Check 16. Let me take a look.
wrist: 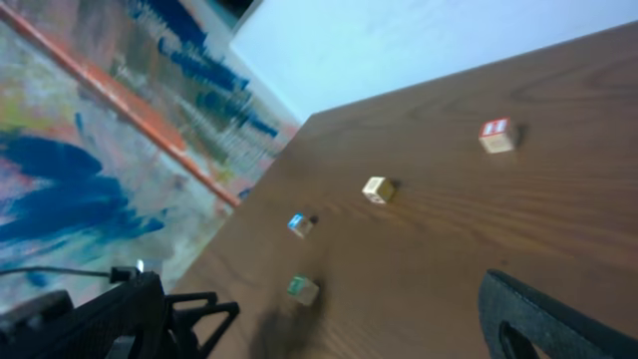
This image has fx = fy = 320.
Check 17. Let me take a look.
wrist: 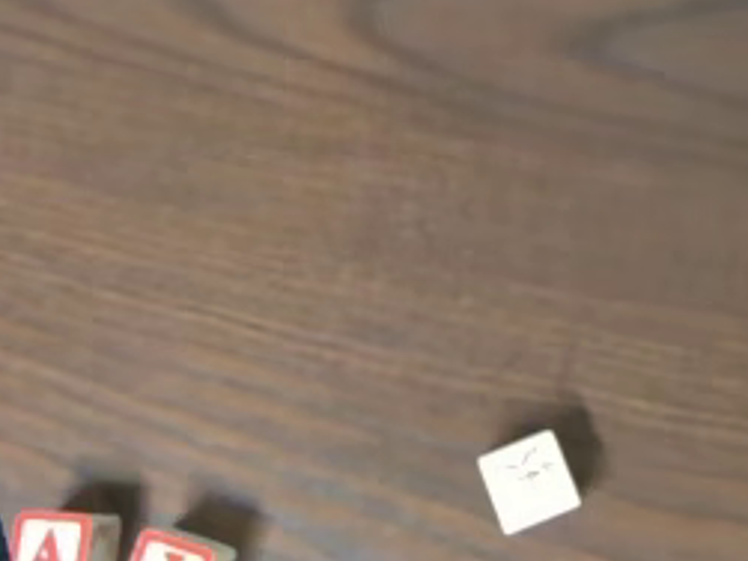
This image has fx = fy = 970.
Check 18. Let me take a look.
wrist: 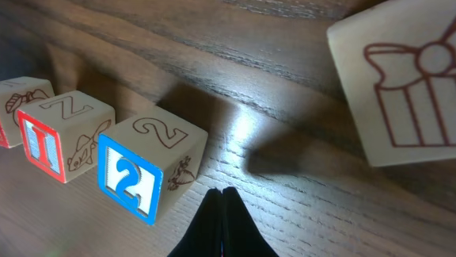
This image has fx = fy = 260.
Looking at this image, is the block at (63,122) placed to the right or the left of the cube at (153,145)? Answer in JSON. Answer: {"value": "left"}
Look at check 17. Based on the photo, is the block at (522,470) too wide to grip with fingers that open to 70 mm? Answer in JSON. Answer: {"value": false}
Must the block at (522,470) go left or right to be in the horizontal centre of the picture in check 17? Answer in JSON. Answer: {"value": "left"}
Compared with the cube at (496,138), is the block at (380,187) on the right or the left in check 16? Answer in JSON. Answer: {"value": "left"}
